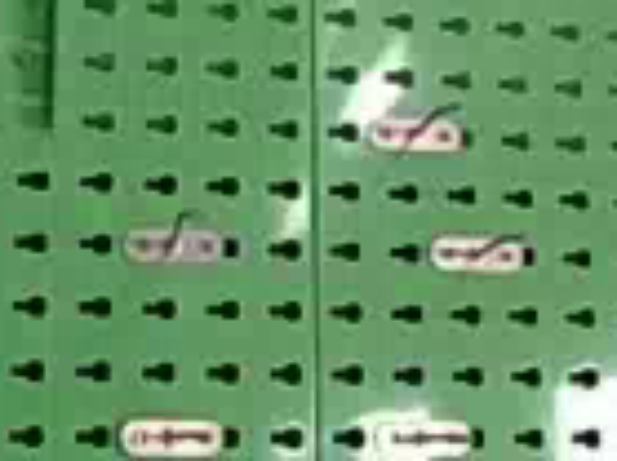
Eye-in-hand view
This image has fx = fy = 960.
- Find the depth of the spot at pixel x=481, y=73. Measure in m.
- Approx. 0.938 metres.
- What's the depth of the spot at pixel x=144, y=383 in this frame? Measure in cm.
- Approx. 79.9 centimetres.
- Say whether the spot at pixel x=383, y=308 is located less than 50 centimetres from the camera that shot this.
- No.
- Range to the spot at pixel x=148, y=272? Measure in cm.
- Approx. 82.2 centimetres.
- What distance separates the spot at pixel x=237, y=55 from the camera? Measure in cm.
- Approx. 88.4 centimetres.
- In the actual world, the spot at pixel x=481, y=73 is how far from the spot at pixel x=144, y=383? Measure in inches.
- Approx. 16.9 inches.
